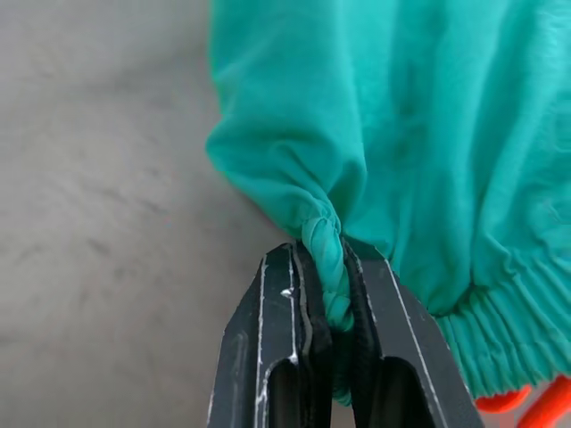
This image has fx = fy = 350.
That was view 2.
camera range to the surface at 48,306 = 3.6 in
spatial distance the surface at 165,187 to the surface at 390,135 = 2.7 in
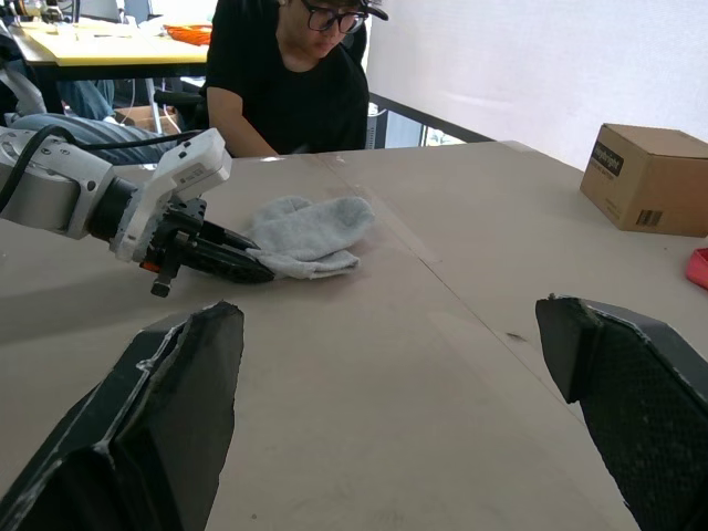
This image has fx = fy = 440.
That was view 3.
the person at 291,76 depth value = 33.5 in
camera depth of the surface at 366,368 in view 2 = 2.5 in
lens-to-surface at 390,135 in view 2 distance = 4.0 in
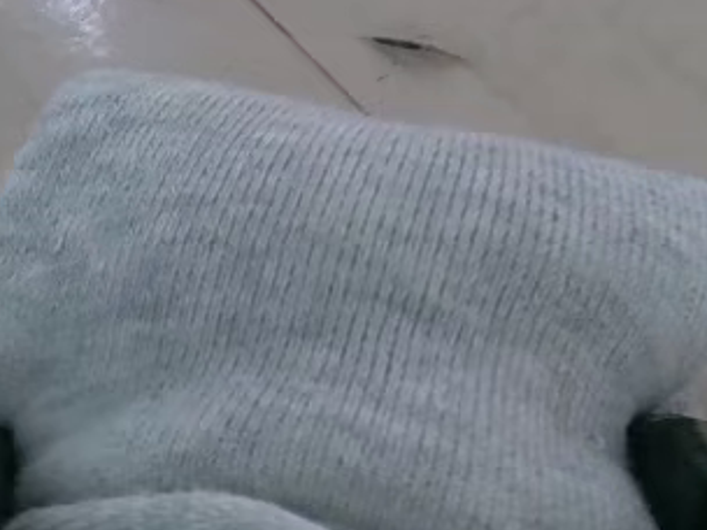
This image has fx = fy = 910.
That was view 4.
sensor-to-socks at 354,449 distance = 3.1 in
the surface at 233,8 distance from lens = 5.5 in
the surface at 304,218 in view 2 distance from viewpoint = 3.3 in
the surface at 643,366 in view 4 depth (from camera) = 3.9 in
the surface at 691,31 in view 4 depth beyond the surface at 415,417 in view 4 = 2.3 in
